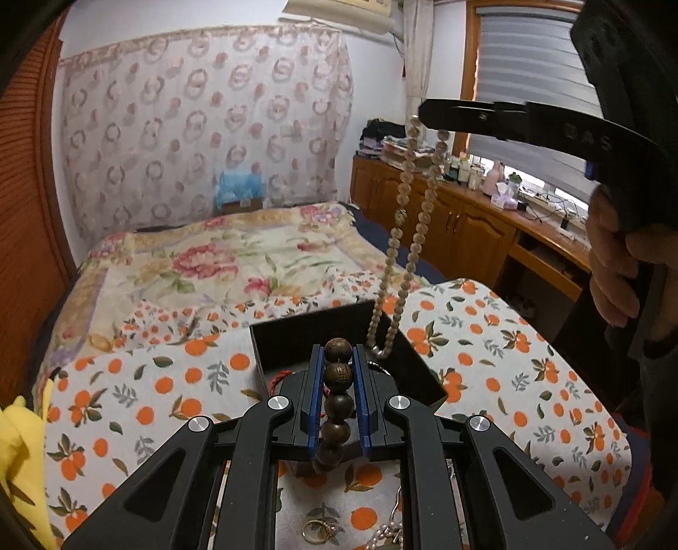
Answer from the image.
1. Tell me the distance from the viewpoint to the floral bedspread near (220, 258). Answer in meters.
0.944 m
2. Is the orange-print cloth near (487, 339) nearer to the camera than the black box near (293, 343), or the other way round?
The black box
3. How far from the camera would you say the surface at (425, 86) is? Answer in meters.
1.560 m
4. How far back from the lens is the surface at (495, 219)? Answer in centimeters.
114.7 cm
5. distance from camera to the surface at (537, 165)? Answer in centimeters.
116.8 cm
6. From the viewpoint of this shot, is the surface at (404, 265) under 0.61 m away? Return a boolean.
False
